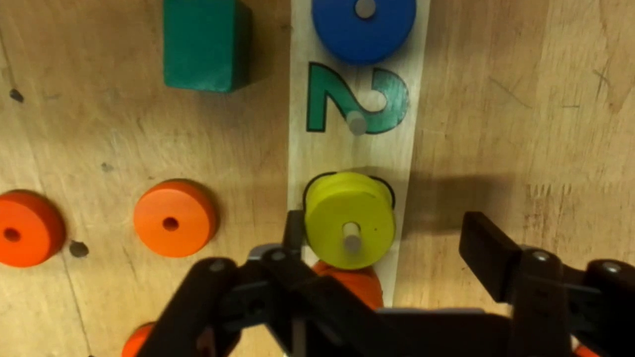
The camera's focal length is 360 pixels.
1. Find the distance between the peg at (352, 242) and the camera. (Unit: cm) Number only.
14.4
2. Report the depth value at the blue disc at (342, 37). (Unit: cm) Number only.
13.2
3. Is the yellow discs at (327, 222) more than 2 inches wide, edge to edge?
Nope.
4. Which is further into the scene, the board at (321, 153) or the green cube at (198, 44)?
board
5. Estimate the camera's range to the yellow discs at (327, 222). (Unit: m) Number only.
0.147
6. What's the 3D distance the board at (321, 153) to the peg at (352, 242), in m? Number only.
0.045
